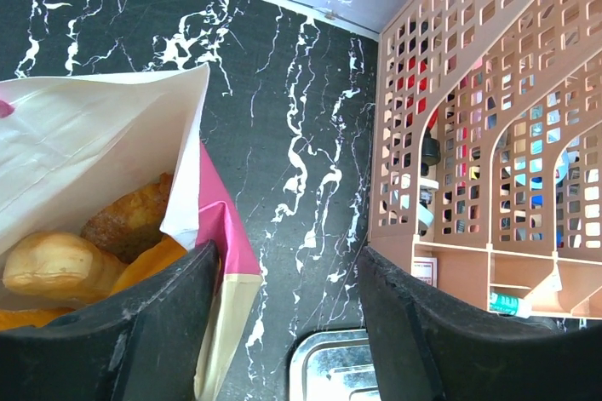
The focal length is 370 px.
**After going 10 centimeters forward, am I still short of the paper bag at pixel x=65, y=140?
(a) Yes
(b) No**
b

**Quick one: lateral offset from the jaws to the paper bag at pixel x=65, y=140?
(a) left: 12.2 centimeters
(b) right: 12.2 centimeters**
a

